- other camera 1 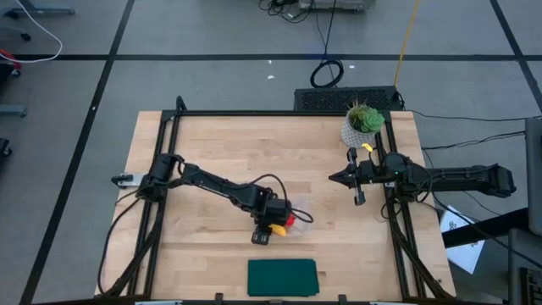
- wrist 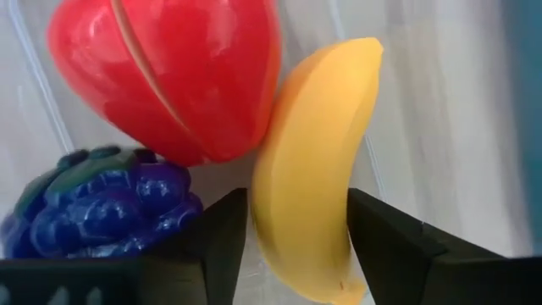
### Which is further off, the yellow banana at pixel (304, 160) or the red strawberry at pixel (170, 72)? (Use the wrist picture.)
the yellow banana

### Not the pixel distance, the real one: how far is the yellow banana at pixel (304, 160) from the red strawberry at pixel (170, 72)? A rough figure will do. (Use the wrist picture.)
46 mm

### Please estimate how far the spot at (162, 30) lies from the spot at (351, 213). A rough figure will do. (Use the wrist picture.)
81 mm

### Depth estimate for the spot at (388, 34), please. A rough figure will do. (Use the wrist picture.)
121 mm

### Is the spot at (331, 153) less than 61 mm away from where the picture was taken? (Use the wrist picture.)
no

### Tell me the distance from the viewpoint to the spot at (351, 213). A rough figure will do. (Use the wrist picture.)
99 mm

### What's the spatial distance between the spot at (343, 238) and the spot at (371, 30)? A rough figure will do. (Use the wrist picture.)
89 mm

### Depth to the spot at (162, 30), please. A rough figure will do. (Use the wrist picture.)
60 mm

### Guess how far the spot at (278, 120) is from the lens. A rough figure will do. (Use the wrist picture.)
86 mm

